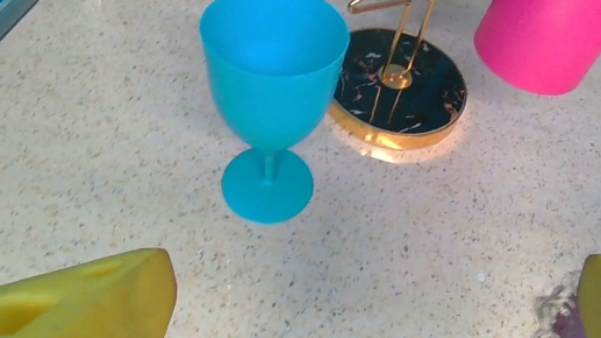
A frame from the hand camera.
Is the blue goblet seen at (x=274, y=63) positioned to the left or right of the gripper in this frame? Left
How far past the fingertips, in the pointing direction, is the blue goblet seen at (x=274, y=63)? Measure in cm. Approx. 21.4 cm
